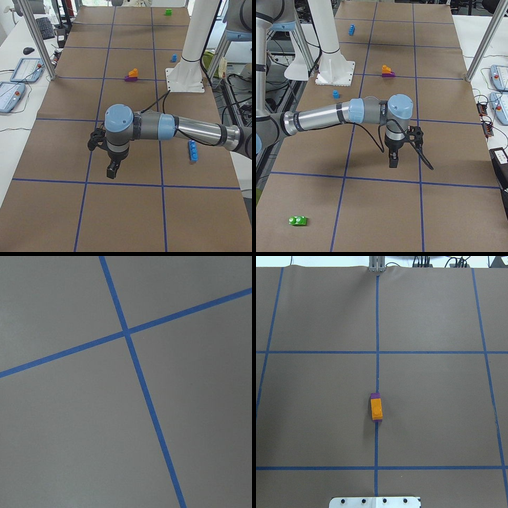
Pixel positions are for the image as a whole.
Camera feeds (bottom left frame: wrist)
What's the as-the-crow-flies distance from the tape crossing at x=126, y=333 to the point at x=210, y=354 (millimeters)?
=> 148 millimeters
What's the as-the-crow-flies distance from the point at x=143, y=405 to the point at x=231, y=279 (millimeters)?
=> 262 millimeters
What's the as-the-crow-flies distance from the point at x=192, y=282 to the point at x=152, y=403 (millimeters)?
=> 219 millimeters
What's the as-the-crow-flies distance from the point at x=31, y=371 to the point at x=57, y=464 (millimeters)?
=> 170 millimeters
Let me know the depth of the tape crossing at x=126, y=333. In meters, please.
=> 0.425 meters
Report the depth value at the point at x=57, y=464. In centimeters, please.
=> 43.1 centimeters
